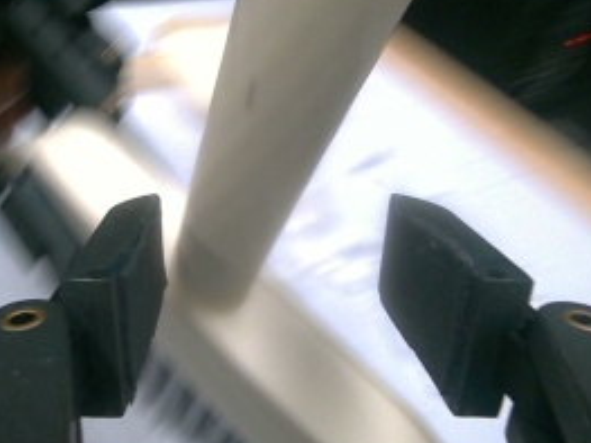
the spot at [362, 131] distance from the spot at [495, 329] (cm) = 37
farther one between the spot at [542, 59] and the spot at [495, 329] = spot at [542, 59]
the spot at [477, 111] distance to camera (cm) = 51
farther from lens, the spot at [43, 34] or the spot at [362, 131] = spot at [362, 131]
the spot at [97, 257] depth from viewpoint (cm) = 7
the spot at [135, 50] depth from viewpoint (cm) = 45
